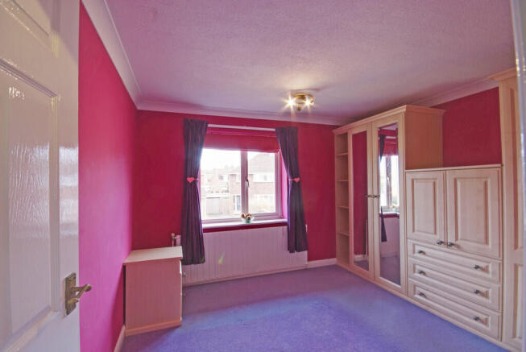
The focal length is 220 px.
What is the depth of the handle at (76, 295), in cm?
71.0
